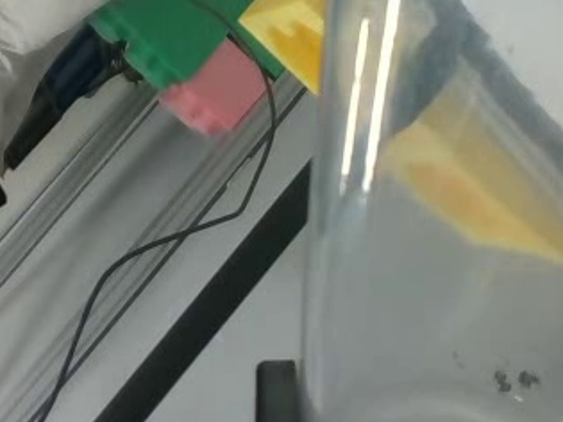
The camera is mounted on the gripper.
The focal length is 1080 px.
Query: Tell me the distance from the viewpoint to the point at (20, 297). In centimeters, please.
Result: 321
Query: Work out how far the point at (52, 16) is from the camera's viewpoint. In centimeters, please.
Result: 209
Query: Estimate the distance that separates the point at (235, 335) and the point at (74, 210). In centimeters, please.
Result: 176
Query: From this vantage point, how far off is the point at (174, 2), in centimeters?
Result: 232
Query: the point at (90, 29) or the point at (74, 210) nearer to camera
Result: point at (90, 29)
